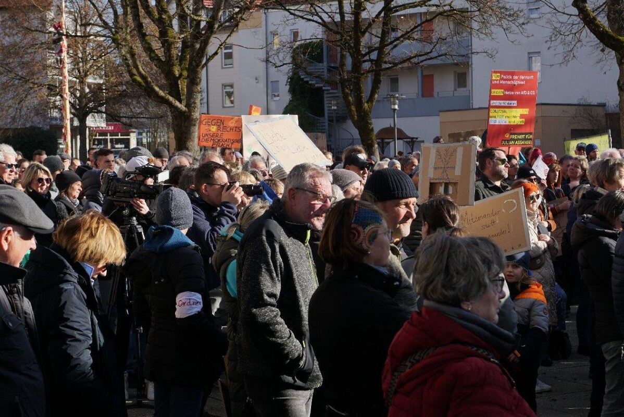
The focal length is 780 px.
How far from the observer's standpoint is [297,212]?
4.09m

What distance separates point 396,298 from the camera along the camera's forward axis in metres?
3.46

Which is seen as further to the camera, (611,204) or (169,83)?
(169,83)

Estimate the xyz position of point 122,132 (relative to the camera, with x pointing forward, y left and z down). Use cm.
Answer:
(7175, 1743, -696)

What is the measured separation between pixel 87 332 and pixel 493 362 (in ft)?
6.95

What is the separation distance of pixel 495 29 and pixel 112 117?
69.2 ft

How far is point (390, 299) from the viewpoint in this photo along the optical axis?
10.4 feet

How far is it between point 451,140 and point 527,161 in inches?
181

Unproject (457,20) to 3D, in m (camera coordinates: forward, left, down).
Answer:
(19.41, -3.62, -4.66)

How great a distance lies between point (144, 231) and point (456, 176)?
3082mm

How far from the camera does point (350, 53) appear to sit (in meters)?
19.5

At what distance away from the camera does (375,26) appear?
2930 centimetres

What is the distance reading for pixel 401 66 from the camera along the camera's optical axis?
25406 mm

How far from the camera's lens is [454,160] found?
5.82 m

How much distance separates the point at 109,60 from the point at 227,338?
3485 centimetres

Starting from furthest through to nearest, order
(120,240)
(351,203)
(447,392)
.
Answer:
(120,240) > (351,203) > (447,392)

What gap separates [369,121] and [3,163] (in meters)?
11.5

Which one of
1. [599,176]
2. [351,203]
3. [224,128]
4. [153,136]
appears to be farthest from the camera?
[153,136]

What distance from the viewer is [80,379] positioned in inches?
143

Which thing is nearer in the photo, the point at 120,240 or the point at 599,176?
the point at 120,240

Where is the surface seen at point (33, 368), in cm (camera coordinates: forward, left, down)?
(315, 113, 64)

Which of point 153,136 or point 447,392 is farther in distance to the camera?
point 153,136

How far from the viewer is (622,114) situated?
1594cm
